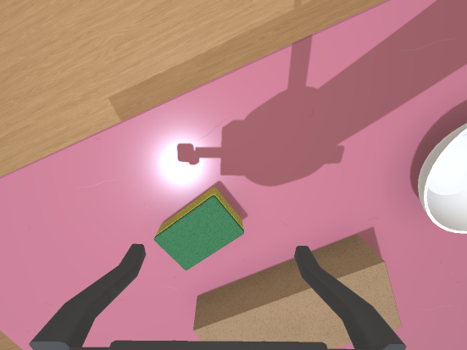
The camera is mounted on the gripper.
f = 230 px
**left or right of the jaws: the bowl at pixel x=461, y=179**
right

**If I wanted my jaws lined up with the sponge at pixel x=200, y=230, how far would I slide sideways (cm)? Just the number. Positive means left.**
+2.4

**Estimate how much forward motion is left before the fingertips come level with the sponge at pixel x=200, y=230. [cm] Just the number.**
9.0

